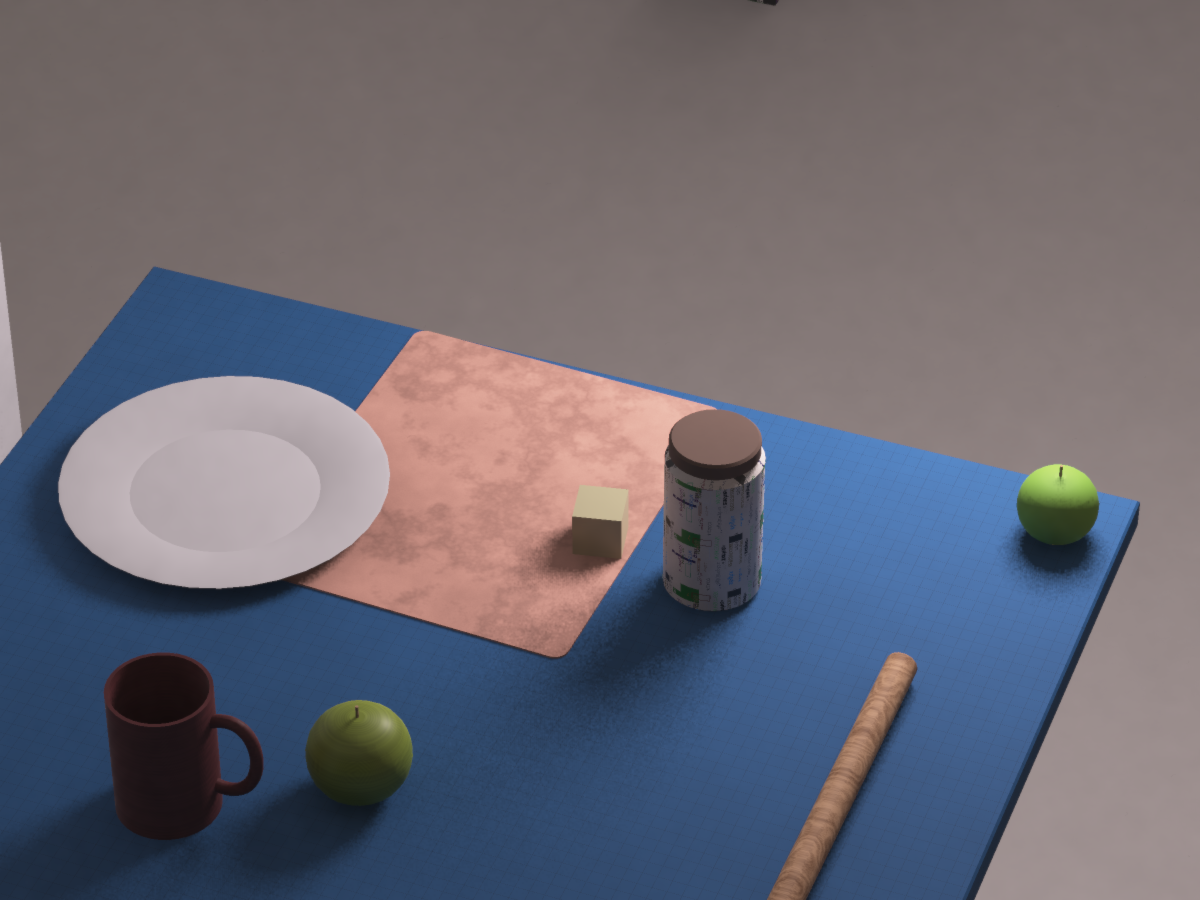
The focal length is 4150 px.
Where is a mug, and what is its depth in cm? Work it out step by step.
Position in the image: (170, 746)
Opposite edges: (176, 654), (194, 833)
Apparent size = sqrt((194 - 176)^2 + (833 - 654)^2) = 180 px
Real size ≈ 13.1 cm
Depth = focal length * real size / apparent size = 4150 * 13.1 / 180 = 302.0 cm
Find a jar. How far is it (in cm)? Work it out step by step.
Position in the image: (713, 510)
Opposite edges: (712, 610), (715, 409)
Apparent size = sqrt((715 - 712)^2 + (610 - 409)^2) = 201 px
Real size ≈ 15.8 cm
Depth = focal length * real size / apparent size = 4150 * 15.8 / 201 = 326.2 cm
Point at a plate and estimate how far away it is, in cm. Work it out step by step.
Position in the image: (224, 482)
Opposite edges: (59, 482), (388, 482)
Apparent size = 388 - 59 = 329 px
Real size ≈ 26.0 cm
Depth = focal length * real size / apparent size = 4150 * 26.0 / 329 = 328.0 cm
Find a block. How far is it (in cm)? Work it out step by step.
Position in the image: (600, 521)
Opposite edges: (596, 555), (603, 487)
Apparent size = sqrt((603 - 596)^2 + (555 - 487)^2) = 68 px
Real size ≈ 5.3 cm
Depth = focal length * real size / apparent size = 4150 * 5.3 / 68 = 323.5 cm
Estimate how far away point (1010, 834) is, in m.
4.127
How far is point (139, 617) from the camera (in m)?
3.180
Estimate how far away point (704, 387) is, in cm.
467.7
